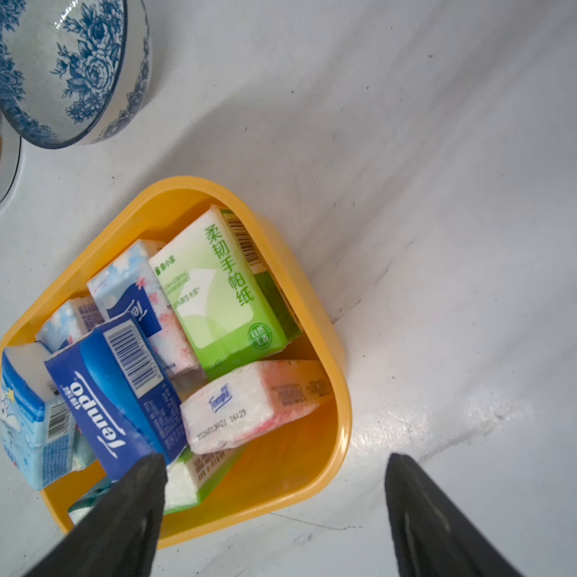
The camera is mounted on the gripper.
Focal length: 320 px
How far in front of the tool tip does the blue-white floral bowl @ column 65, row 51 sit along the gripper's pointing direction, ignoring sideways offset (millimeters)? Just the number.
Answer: 210
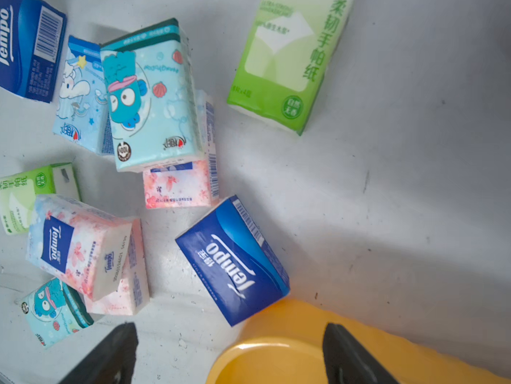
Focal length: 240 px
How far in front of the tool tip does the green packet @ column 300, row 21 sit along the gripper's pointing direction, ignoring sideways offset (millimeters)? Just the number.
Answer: 102
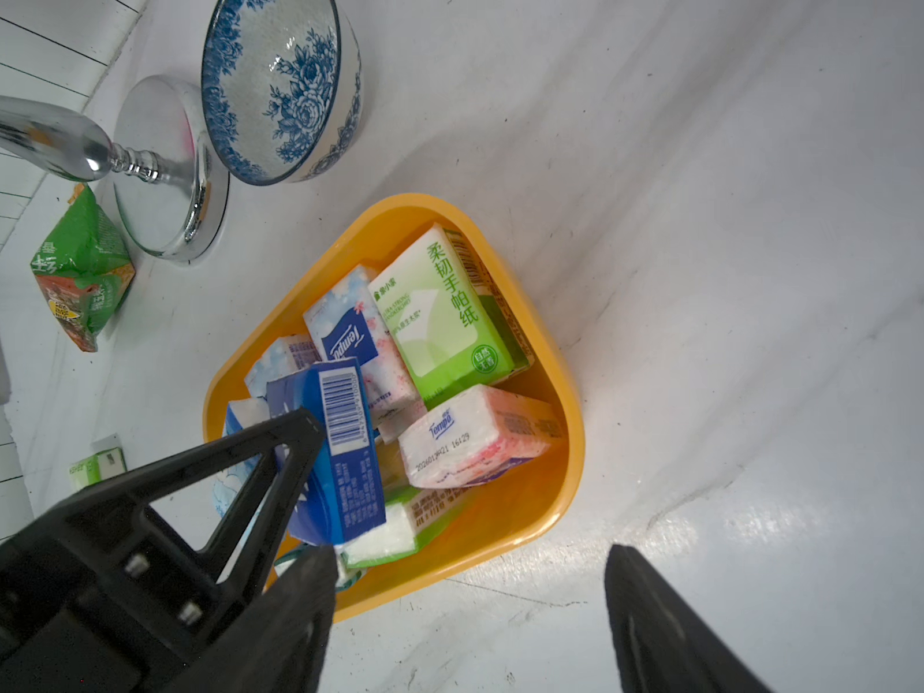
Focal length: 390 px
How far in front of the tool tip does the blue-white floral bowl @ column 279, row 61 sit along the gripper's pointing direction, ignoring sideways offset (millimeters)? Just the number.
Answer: 255
